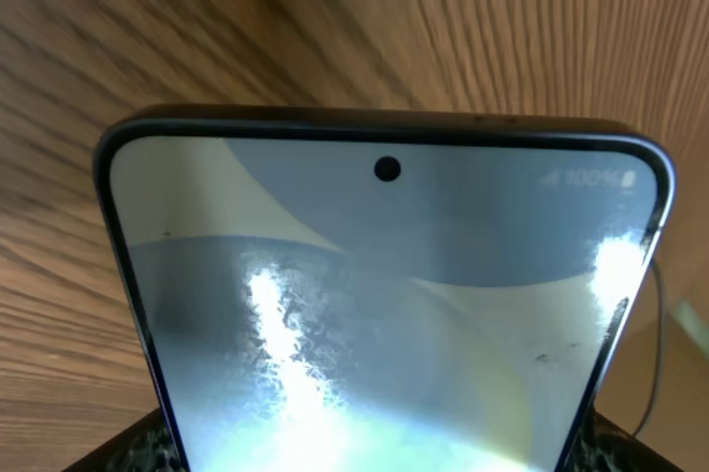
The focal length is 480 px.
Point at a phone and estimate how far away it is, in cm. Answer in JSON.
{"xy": [383, 261], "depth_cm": 7.0}
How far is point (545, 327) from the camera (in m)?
0.08
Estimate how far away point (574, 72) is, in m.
0.17
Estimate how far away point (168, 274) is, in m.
0.07
